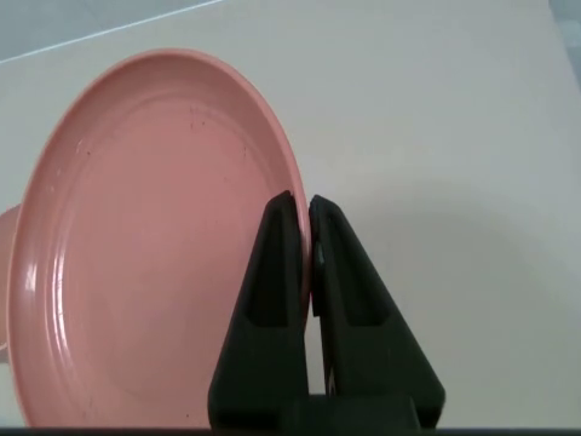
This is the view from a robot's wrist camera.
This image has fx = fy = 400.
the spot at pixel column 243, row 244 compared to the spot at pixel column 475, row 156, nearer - The spot at pixel column 243, row 244.
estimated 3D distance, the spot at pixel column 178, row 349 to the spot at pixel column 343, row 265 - 3 inches.
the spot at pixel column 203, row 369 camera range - 6 inches.
